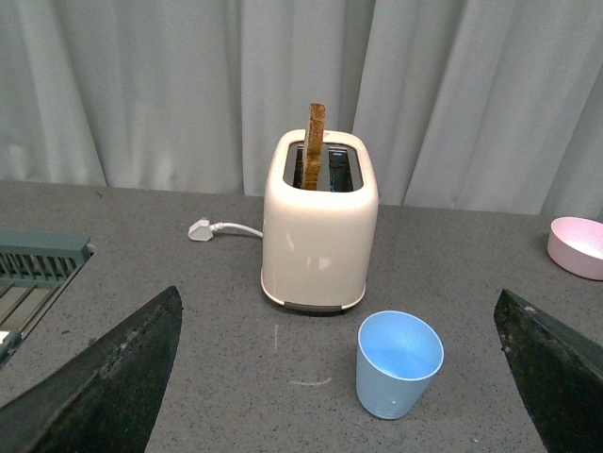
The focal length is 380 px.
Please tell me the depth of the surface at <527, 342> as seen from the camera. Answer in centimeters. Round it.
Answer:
9
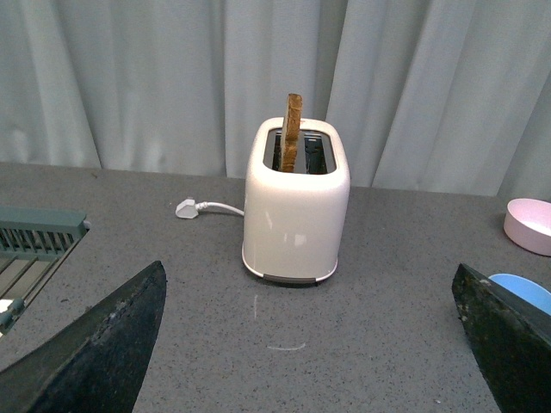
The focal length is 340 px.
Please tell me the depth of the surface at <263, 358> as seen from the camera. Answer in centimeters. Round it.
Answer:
38
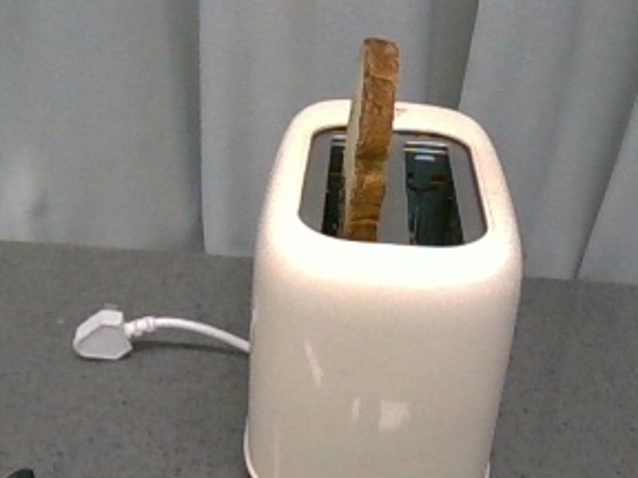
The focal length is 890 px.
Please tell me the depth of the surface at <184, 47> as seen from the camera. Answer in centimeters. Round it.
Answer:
67
